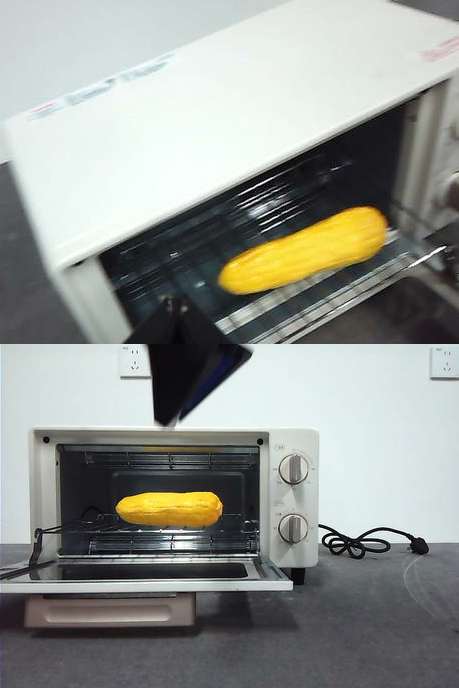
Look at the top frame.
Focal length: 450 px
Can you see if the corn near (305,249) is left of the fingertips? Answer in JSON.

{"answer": false}

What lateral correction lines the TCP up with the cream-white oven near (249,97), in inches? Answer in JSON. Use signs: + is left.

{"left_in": -2.1}

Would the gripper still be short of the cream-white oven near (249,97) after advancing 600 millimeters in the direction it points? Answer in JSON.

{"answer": false}

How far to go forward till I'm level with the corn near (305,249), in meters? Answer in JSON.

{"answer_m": 0.206}

